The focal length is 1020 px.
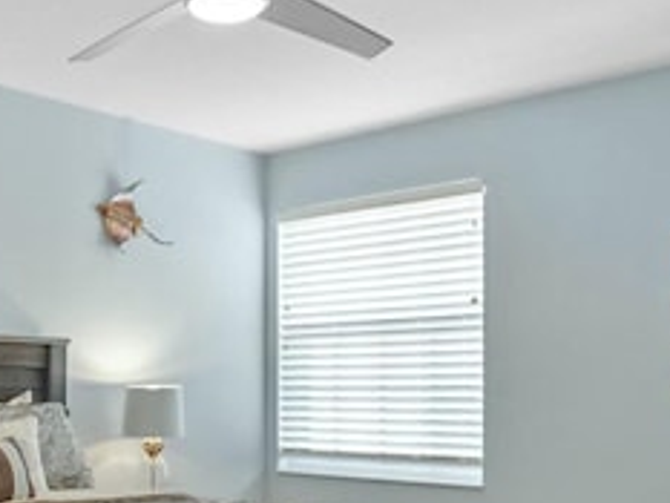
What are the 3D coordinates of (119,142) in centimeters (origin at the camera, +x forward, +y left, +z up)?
(507, 107, 54)

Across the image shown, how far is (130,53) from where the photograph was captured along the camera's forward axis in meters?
4.14

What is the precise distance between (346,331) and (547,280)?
1.15 metres

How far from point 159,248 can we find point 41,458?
1631mm

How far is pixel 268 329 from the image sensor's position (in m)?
5.90

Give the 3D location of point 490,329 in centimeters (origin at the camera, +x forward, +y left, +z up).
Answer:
(503, -71, -38)

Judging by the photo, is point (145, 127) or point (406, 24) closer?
point (406, 24)

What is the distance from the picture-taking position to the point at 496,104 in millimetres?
5118

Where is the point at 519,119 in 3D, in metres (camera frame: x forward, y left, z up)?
(5.06, -0.81, 0.59)

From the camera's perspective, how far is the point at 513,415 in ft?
16.1

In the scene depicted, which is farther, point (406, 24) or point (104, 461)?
point (104, 461)

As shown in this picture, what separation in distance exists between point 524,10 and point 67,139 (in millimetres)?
2118

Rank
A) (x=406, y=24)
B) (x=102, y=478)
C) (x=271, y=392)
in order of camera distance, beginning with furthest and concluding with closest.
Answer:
(x=271, y=392) > (x=102, y=478) > (x=406, y=24)

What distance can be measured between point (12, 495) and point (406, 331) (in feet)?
8.20

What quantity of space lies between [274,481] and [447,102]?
7.39ft

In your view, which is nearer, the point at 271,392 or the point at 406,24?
the point at 406,24

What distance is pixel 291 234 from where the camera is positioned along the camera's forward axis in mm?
5870

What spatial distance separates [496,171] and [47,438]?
8.06 ft

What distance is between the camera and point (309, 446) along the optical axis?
5669 mm

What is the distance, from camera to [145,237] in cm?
517

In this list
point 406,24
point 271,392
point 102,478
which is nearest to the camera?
point 406,24

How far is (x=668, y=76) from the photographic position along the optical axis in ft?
15.4

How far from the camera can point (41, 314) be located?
15.1 feet
